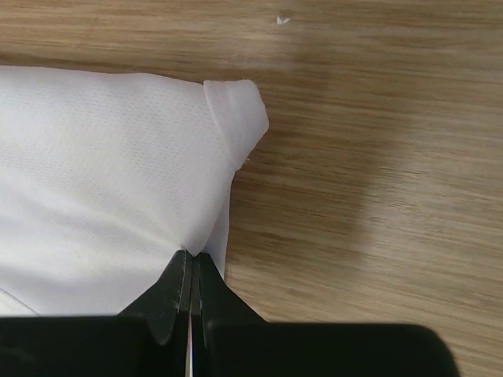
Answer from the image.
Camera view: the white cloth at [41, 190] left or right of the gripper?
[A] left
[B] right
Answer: A
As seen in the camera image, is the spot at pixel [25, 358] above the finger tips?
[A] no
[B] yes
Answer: A
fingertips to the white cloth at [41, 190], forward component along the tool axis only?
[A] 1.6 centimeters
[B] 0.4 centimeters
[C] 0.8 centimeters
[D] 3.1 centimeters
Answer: D
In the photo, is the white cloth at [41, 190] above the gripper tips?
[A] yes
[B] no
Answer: A
